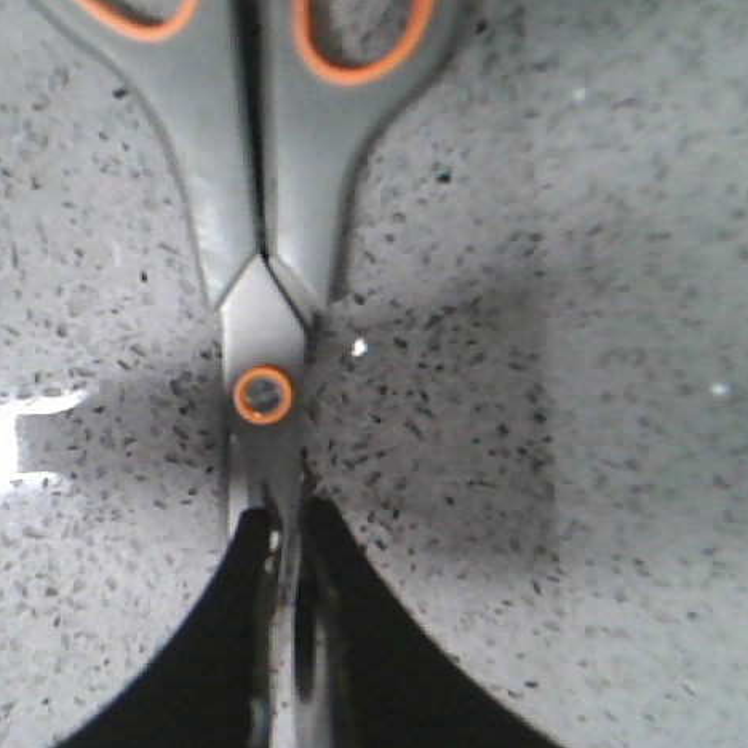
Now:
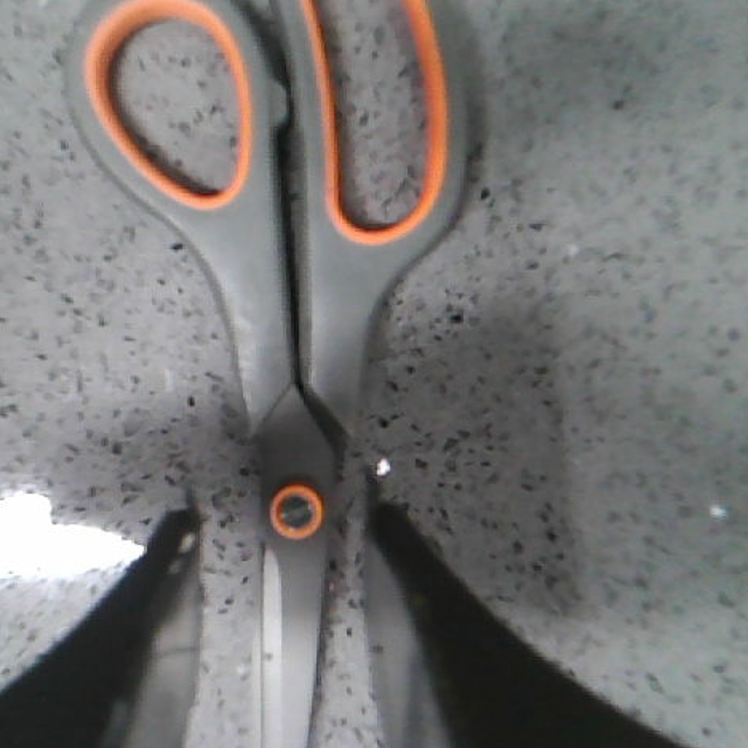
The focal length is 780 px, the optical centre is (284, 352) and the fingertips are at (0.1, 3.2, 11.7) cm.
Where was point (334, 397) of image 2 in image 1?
[304, 268]
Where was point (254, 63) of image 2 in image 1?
out of view
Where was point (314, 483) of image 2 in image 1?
[282, 365]
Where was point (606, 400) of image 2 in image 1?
[607, 270]
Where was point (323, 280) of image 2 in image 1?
[290, 129]
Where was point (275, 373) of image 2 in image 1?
[238, 240]
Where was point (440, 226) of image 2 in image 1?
[428, 64]
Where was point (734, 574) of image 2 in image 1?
[734, 455]
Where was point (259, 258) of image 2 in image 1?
[215, 102]
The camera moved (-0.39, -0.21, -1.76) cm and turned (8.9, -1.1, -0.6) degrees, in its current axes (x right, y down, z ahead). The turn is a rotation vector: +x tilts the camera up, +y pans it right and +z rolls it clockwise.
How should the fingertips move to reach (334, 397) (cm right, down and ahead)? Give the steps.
In image 1: (304, 268)
Lens distortion: small
Corrected for the turn = (304, 268) rotated by (-8.9, 1.1, 0.6) degrees = (319, 390)
Parallax in x = 319 - 334 = -15 px
Pixels from centre = 319 - 284 = 35 px
Depth = (focal length * move right - pixels from centre * move ahead) / parallax = (780 * (-0.39) - 35 * (-1.76)) / (-15) = (-304.2 - (-61.6)) / (-15) = -242.6 / (-15) = 16.2 cm
Right of the camera = (x - centre x) * depth / focal length = (334 - 284) * 16.2 / 780 = 1.0 cm
Down from the camera = (y - centre y) * depth / focal length = (397 - 352) * 16.2 / 780 = 0.9 cm
From the fingertips = (right, down, depth) - fingertips = (1.0, 0.9, 16.2) - (0.1, 3.2, 11.7) = (0.9, -2.3, 4.5) cm
Between the fingers? no
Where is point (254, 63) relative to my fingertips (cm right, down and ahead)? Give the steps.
In image 1: out of view, so can't triangulate
Depth by eye: about 15.7 cm
Right of the camera = (x - centre x) * depth / focal length = (254 - 284) * 15.7 / 780 = -0.6 cm
Down from the camera = (y - centre y) * depth / focal length = (63 - 352) * 15.7 / 780 = -5.8 cm
From the fingertips = (right, down, depth) - fingertips = (-0.6, -5.8, 15.7) - (0.1, 3.2, 11.7) = (-0.7, -9.0, 4.0) cm
Between the fingers? no
